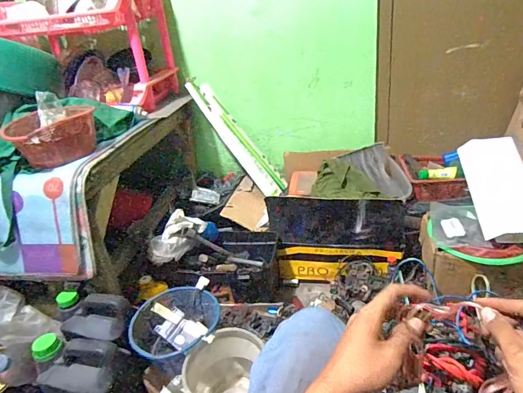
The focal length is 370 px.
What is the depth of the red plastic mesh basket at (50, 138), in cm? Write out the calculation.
Opposite edges: (0, 136), (94, 120)
Physical span ≈ 23.9 cm
Apparent span = √((94 - 0)² + (136 - 120)²) = 95 px
Depth = focal length × physical span / apparent span = 370 × 23.9 / 95 = 93.1 cm
